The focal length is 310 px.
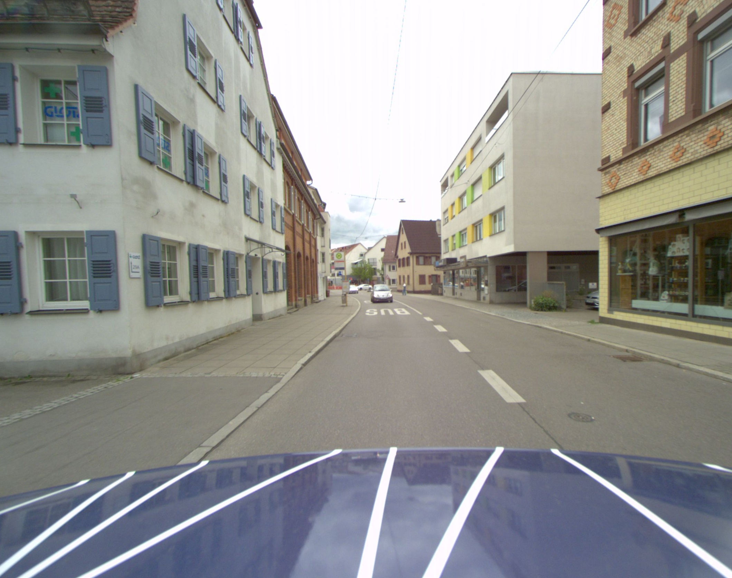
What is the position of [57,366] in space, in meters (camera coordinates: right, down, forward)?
(-5.07, 1.29, 5.71)

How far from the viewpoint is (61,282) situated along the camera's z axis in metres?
6.06

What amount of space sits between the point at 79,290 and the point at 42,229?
1.10 meters

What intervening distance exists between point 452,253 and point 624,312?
22.1 m

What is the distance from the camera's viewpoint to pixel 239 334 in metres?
10.3

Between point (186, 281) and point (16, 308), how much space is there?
8.25 ft

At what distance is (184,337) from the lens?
743 cm

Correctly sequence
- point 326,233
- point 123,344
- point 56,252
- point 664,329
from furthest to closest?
point 326,233
point 664,329
point 56,252
point 123,344

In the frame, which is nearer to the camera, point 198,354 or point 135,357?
point 135,357

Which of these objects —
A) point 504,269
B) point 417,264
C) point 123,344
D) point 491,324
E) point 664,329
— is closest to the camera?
point 123,344

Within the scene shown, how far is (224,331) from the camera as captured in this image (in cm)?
925

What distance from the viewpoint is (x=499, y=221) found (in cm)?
1866

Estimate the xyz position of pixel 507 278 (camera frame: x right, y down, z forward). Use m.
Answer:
(9.51, -0.70, 20.14)

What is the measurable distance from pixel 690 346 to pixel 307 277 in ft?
74.2

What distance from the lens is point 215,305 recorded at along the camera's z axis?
8711 mm

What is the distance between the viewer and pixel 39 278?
231 inches

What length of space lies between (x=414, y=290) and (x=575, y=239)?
28770 millimetres

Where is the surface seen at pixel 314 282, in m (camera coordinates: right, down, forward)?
(-4.48, -0.57, 29.07)

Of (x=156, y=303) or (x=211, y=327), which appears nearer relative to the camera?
(x=156, y=303)

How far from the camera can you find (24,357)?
18.7ft

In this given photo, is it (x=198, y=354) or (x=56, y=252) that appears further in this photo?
(x=198, y=354)

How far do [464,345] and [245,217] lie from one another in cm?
823

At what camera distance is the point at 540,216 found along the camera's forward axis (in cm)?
1592
